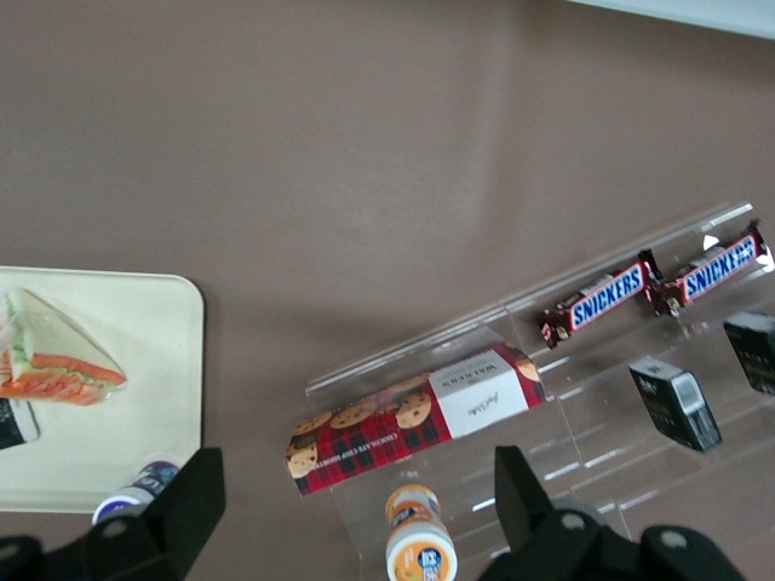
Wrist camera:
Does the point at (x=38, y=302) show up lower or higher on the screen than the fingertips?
higher
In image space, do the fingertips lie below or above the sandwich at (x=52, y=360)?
below
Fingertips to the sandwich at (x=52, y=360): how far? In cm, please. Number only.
40.8
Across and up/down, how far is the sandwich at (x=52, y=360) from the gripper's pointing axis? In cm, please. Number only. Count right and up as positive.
(-30.5, -4.5)
